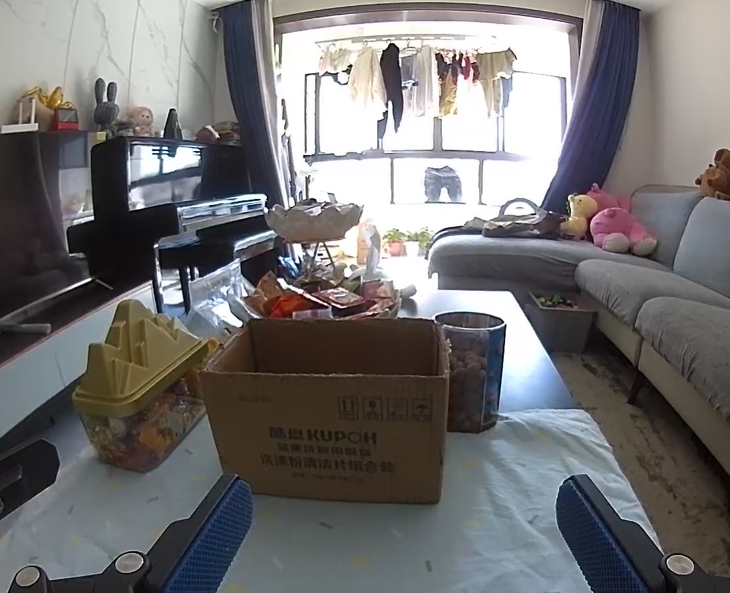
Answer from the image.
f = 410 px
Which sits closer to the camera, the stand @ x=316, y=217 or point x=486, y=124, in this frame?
stand @ x=316, y=217
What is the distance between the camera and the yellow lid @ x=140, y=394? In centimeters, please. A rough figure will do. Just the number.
42
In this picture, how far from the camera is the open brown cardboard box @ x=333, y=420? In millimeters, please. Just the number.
348
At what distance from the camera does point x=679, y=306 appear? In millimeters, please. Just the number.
969
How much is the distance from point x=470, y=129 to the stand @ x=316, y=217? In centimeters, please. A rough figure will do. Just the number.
371
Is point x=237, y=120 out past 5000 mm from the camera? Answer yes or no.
no
